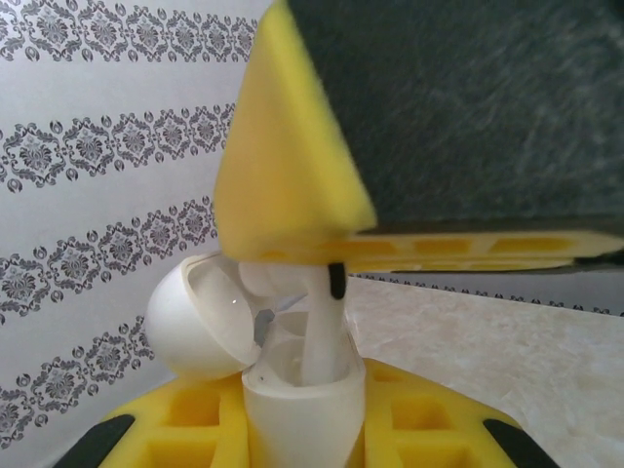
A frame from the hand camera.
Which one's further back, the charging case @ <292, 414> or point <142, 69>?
point <142, 69>
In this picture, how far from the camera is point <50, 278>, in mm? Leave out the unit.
446
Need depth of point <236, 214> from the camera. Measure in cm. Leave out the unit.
6.4
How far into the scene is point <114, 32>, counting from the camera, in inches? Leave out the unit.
19.1
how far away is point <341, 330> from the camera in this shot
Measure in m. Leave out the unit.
0.066
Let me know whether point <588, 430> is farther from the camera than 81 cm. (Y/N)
N
